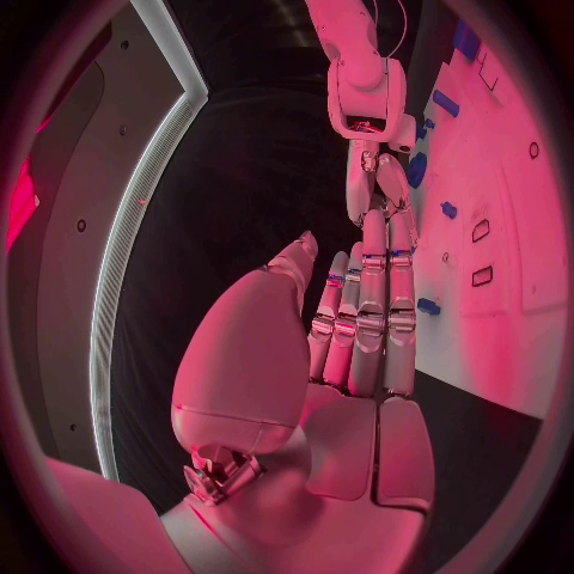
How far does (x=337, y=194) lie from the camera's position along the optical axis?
65.4 cm

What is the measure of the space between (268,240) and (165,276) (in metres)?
0.690

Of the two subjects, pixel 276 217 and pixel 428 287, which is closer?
pixel 428 287

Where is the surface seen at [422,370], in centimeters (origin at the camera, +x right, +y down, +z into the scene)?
(16.3, 8.1, 14.9)

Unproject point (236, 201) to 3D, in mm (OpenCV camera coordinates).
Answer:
(-278, -354, 760)

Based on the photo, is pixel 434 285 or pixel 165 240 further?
pixel 165 240

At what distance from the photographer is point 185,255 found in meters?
0.800

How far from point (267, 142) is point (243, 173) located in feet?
0.660

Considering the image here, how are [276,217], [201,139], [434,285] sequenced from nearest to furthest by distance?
[434,285], [276,217], [201,139]

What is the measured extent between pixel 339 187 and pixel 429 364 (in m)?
0.678

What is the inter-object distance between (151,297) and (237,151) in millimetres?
924

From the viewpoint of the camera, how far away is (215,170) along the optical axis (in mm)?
826

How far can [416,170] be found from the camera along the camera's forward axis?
0.744 feet

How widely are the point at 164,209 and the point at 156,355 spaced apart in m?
0.803

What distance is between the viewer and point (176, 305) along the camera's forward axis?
0.779 meters

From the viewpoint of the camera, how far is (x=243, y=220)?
73.8 cm

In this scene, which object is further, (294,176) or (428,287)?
(294,176)

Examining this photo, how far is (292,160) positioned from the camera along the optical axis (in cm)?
71.9

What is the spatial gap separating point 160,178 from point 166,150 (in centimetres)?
20.7

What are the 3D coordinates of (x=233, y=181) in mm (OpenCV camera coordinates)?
(-308, -466, 781)

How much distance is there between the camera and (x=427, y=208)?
203 mm

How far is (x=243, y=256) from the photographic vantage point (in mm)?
718

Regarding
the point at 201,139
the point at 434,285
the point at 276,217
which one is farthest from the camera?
the point at 201,139
